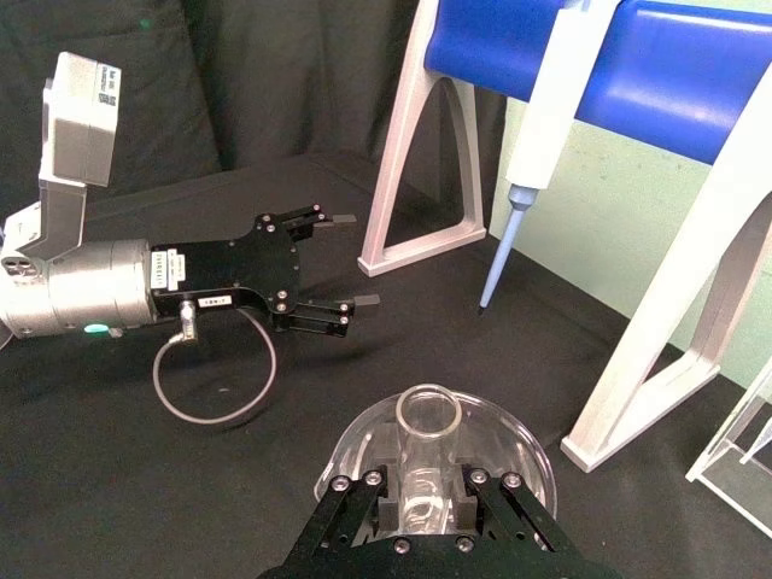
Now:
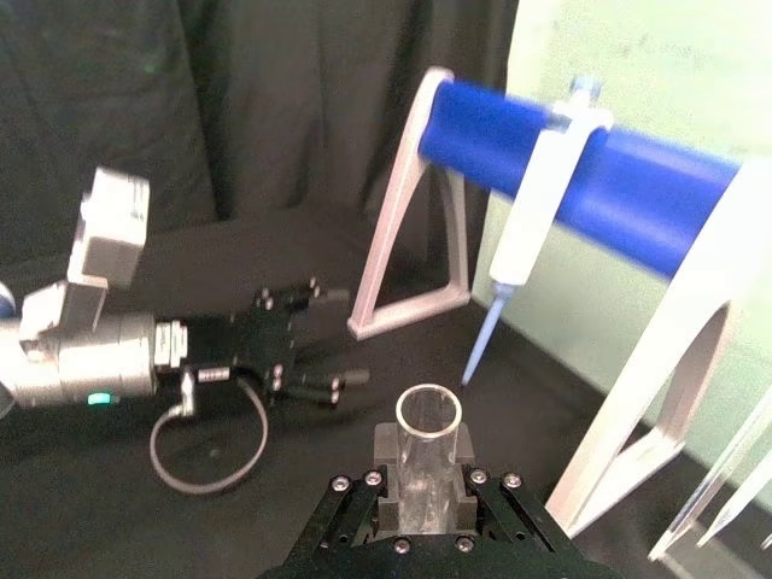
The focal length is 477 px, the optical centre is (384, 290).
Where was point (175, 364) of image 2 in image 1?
[173, 288]
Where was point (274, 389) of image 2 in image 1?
[279, 311]
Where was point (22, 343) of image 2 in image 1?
[6, 264]
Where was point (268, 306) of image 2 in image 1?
[269, 231]
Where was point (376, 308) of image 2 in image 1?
[387, 245]
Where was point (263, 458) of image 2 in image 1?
[273, 394]
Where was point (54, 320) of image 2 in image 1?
[35, 233]
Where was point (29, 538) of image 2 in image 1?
[40, 474]
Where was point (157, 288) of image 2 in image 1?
[161, 237]
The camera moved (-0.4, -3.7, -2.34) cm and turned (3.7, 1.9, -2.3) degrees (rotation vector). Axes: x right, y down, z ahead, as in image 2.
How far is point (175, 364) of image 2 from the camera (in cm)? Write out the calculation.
Match in image 1: (173, 288)
Lens distortion: small
Corrected for the turn = (173, 288) rotated by (-3.7, -1.9, 2.3) degrees = (153, 310)
Shift in y = 310 - 364 = -54 px
Pixels from centre = 310 - 290 = 20 px
Depth = (focal length · move down - pixels from centre · move ahead) / shift = (477 · (-3.7) - 20 · (-2.34)) / (-54) = (-1764.9 - (-46.8)) / (-54) = -1718.1 / (-54) = 31.8 cm
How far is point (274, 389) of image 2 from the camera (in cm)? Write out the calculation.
Match in image 1: (279, 311)
Lens distortion: small
Corrected for the turn = (279, 311) rotated by (-3.7, -1.9, 2.3) degrees = (260, 338)
Shift in y = 338 - 389 = -51 px
Pixels from centre = 338 - 290 = 48 px
Depth = (focal length · move down - pixels from centre · move ahead) / shift = (477 · (-3.7) - 48 · (-2.34)) / (-51) = (-1764.9 - (-112.32)) / (-51) = -1652.58 / (-51) = 32.4 cm
